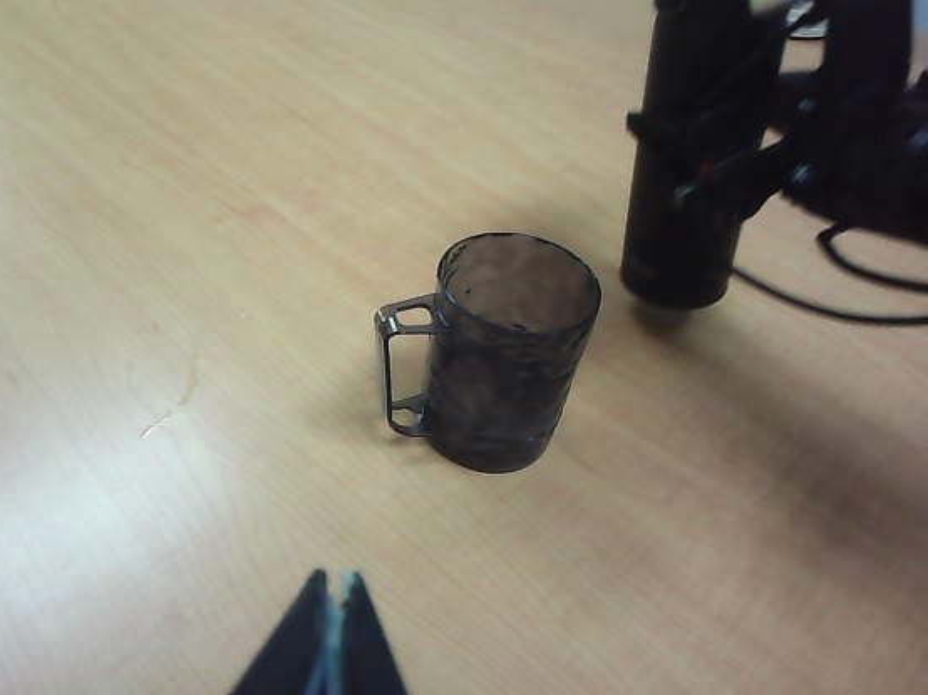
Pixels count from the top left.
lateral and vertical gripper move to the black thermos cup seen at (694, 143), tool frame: Right: 15 cm, down: 4 cm.
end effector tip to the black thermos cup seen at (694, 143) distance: 33 cm.
